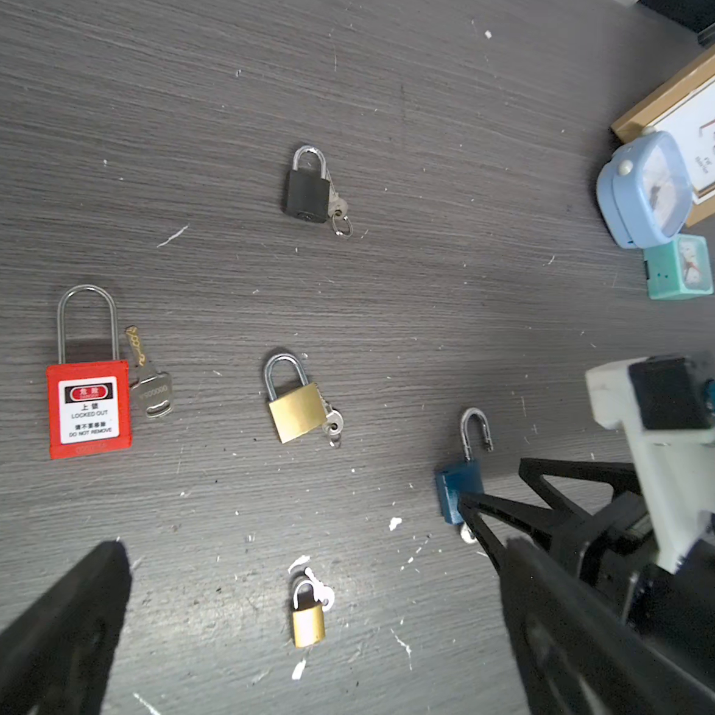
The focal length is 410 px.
Prompt: Order the small brass padlock at 308,619 and the blue clock at 640,192 by distance to the camera: which is closest?
Response: The small brass padlock is closer.

Prompt: Width of the teal clock at 679,268 please. Answer in centimetres.
Response: roughly 6.7 cm

Prompt: How far from the loose key at 150,390 is the small brass padlock at 308,619? Answer in centimetres.
Response: About 16.7 cm.

Prompt: Identify whichever of the black padlock at 308,189 and the teal clock at 679,268 lies farther from the camera.
Response: the teal clock

Prompt: For the red padlock at 89,408 and the large brass padlock at 296,412, which is farther from the camera?
Response: The large brass padlock is further away.

Prompt: What is the distance between the camera and the loose key? Answer in centimetres.
Response: I'd say 24.5 cm.

